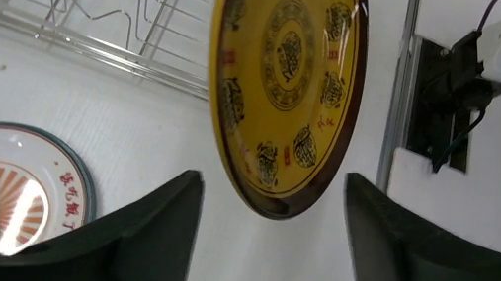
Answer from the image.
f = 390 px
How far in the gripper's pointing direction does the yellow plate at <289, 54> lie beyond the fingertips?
7.2 cm

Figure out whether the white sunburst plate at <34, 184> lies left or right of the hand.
left

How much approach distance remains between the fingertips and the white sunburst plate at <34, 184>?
13.0 cm

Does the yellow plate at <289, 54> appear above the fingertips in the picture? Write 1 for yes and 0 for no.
1

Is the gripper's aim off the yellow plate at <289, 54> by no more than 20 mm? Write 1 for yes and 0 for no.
1

